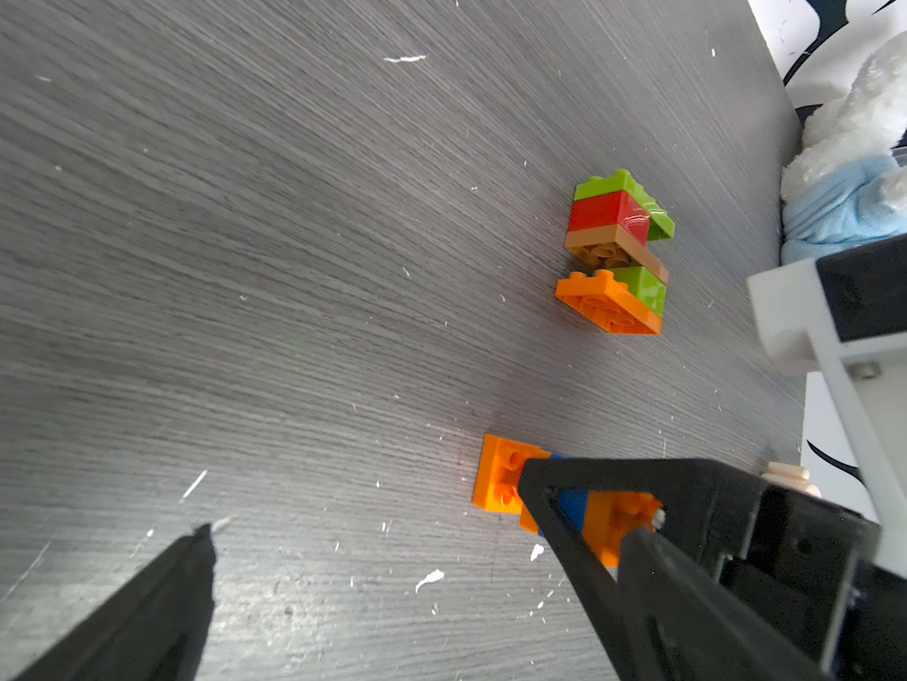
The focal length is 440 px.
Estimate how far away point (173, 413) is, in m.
0.135
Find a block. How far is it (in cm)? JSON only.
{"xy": [601, 299], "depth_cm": 23.9}
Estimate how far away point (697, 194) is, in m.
0.377
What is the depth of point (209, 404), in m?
0.141
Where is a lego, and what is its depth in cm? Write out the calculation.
Location: (605, 247)
Opposite edges: (565, 236), (659, 260)
Span in pixels = sqrt((659 - 565)^2 + (260 - 236)^2) = 97 px
Physical span: about 5.6 cm
Depth = focal length * physical span / span in pixels = 440 * 5.6 / 97 = 25.4 cm
